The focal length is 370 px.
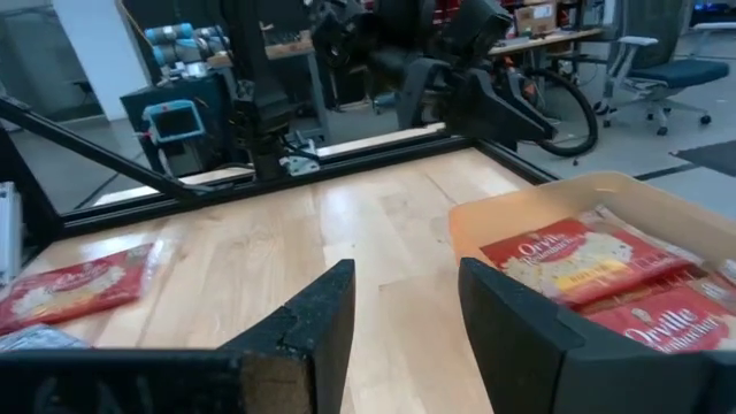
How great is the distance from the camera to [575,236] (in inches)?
13.71

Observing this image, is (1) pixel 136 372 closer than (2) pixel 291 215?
Yes

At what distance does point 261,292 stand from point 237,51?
345 mm

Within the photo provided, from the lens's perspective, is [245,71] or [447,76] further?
[245,71]

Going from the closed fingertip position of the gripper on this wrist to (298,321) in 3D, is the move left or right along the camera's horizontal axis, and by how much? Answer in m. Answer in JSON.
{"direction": "left", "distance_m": 0.023}

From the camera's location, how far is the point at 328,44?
403 millimetres

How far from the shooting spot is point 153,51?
92.72 inches

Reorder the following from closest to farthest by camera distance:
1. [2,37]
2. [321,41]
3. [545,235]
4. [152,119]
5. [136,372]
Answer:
[136,372] < [545,235] < [321,41] < [152,119] < [2,37]

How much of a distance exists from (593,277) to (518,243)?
0.07 metres

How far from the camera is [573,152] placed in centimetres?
257.1

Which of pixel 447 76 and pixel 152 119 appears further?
pixel 152 119

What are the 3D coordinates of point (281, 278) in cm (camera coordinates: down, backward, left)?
(7.7, -41.1, 9.8)

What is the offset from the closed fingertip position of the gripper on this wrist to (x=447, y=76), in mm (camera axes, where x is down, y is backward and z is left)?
(-127, -194, -53)

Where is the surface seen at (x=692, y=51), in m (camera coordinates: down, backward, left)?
(-1.333, -3.102, -2.725)

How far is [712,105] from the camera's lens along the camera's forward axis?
2.95 m

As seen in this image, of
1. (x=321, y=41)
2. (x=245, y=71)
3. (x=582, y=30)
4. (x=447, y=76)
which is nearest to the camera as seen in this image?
(x=447, y=76)

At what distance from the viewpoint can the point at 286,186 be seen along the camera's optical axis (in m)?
0.63

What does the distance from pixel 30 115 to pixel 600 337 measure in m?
0.69

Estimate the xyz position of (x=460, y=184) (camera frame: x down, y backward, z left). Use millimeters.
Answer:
(-36, -549, -134)

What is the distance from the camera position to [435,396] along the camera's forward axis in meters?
0.26

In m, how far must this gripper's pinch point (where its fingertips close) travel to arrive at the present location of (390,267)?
0.29

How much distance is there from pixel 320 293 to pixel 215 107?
8.622ft

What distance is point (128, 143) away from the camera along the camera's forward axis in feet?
12.48

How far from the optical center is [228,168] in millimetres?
756

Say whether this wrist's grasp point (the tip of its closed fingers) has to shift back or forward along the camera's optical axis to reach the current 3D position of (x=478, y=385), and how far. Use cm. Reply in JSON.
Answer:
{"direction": "forward", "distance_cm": 15.4}

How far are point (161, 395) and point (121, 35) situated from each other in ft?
17.82

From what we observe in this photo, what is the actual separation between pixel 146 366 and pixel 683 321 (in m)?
0.33
